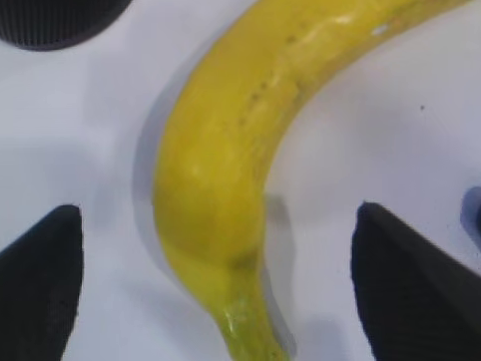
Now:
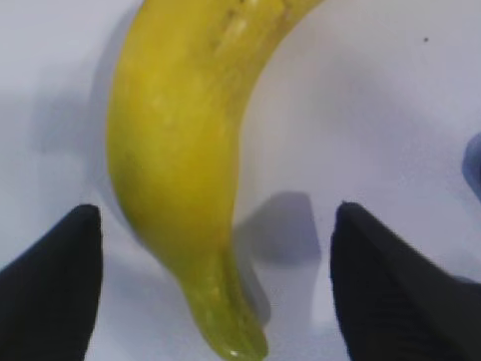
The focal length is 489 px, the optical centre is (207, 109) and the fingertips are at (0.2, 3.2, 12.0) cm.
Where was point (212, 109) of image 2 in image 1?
[241, 174]
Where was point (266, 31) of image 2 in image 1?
[285, 109]
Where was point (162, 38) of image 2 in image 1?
[199, 118]
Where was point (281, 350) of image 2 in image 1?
out of view
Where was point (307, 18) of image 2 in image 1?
[320, 92]
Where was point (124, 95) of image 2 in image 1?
[167, 165]
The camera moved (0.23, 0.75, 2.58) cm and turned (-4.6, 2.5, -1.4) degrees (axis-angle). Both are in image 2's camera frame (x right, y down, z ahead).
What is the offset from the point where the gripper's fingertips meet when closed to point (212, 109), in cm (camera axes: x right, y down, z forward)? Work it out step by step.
Match in image 1: (241, 174)
Lens distortion: small
With the camera's turn undone = (241, 174) rotated by (4.6, -2.5, 1.4) degrees = (218, 135)
Disparity in y = 135 - 109 = 26 px
Pixels from centre = 135 - 109 = 26 px
Depth = (focal length * move down - pixels from centre * move ahead) / disparity = (489 * 0.75 - 26 * 2.58) / 26 = (366.75 - 67.08) / 26 = 299.67 / 26 = 11.5 cm
Right of the camera = (x - centre x) * depth / focal length = (212 - 207) * 11.5 / 489 = 0.1 cm
Down from the camera = (y - centre y) * depth / focal length = (109 - 109) * 11.5 / 489 = 0.0 cm
Offset = (right, down, depth) - fingertips = (0.1, 0.0, 11.5) - (0.2, 3.2, 12.0) = (-0.1, -3.2, -0.5) cm
Between the fingers? no
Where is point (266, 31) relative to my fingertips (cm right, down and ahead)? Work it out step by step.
Match in image 1: (285, 109)
Lens distortion: small
With the camera's turn undone = (285, 109) rotated by (4.6, -2.5, 1.4) degrees = (264, 71)
Disparity in y = 71 - 31 = 40 px
Pixels from centre = 71 - 109 = -38 px
Depth = (focal length * move down - pixels from centre * move ahead) / disparity = (489 * 0.75 - (-38) * 2.58) / 40 = (366.75 - (-98.04)) / 40 = 464.79 / 40 = 11.6 cm
Right of the camera = (x - centre x) * depth / focal length = (266 - 207) * 11.6 / 489 = 1.4 cm
Down from the camera = (y - centre y) * depth / focal length = (31 - 109) * 11.6 / 489 = -1.9 cm
Offset = (right, down, depth) - fingertips = (1.4, -1.9, 11.6) - (0.2, 3.2, 12.0) = (1.2, -5.1, -0.4) cm
Between the fingers? no
